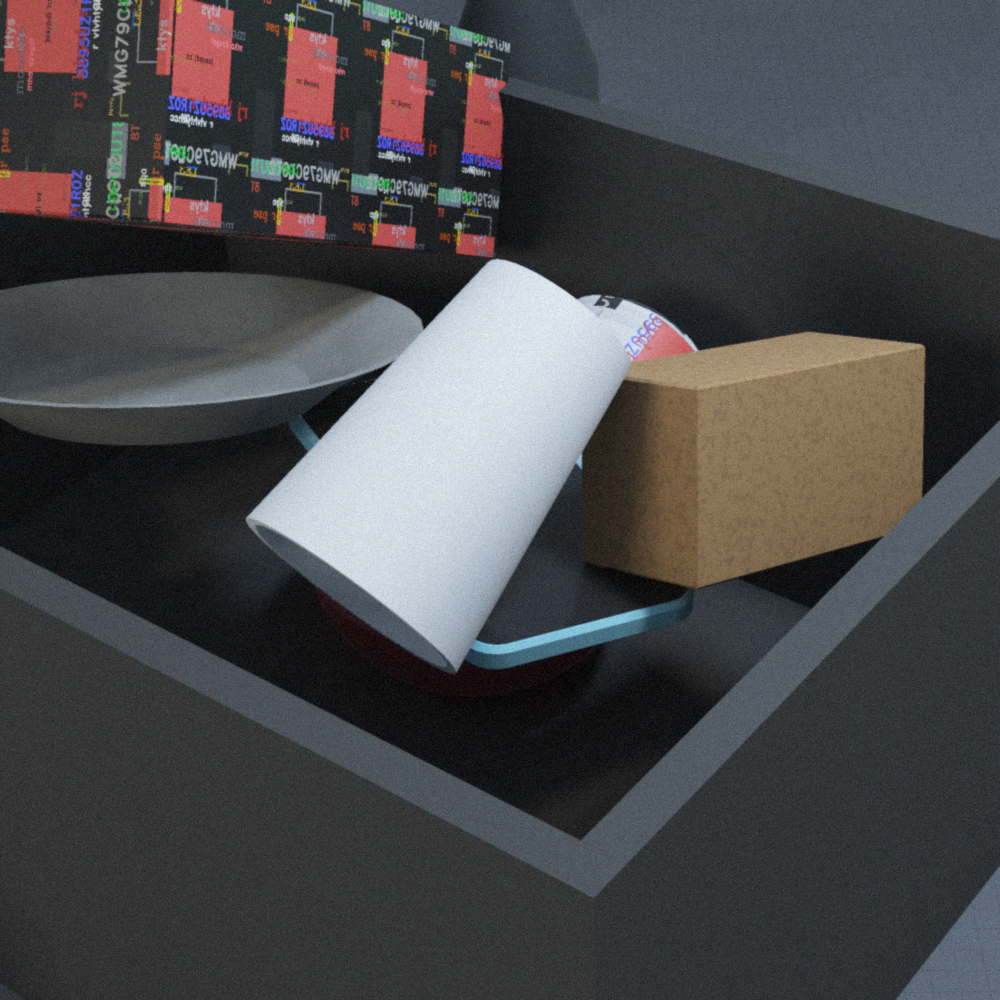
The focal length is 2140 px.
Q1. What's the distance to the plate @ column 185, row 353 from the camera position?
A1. I'd estimate 71.2 cm.

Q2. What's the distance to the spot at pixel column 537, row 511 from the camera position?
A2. I'd estimate 55.6 cm.

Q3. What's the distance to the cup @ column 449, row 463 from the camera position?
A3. I'd estimate 53.8 cm.

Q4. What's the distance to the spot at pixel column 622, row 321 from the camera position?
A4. I'd estimate 68.8 cm.

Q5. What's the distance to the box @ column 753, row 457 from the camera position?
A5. I'd estimate 58.4 cm.

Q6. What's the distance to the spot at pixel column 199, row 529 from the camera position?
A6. I'd estimate 81.9 cm.

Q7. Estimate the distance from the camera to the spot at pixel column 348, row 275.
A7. I'd say 83.4 cm.

